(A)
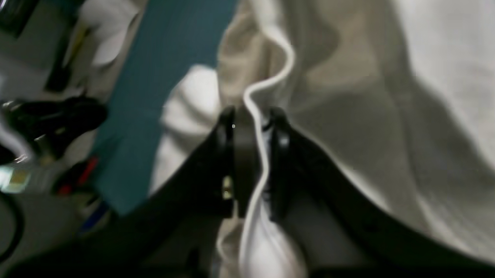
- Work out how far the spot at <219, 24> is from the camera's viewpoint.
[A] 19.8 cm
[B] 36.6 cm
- B
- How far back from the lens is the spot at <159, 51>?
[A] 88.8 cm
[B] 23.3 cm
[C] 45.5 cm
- C
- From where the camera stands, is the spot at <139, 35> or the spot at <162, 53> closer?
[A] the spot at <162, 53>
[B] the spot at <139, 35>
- A
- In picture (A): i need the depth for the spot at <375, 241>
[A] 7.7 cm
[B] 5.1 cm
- B
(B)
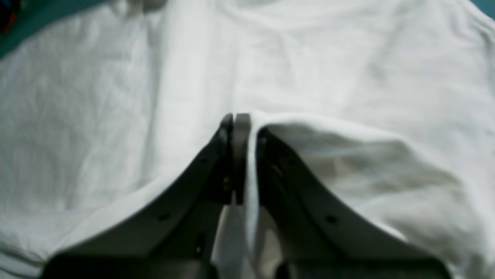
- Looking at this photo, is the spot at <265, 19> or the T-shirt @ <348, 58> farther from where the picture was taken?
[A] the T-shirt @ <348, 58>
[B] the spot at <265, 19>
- B
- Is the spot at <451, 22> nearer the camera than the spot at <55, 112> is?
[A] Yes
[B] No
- A
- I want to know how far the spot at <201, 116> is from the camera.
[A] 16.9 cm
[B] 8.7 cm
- A
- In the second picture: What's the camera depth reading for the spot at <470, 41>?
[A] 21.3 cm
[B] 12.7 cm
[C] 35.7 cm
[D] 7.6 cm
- B
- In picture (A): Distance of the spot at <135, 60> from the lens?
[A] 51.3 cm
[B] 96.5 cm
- A
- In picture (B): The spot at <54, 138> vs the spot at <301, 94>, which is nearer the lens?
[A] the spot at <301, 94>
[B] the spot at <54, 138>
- A
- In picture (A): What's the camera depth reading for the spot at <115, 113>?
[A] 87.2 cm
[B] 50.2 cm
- B
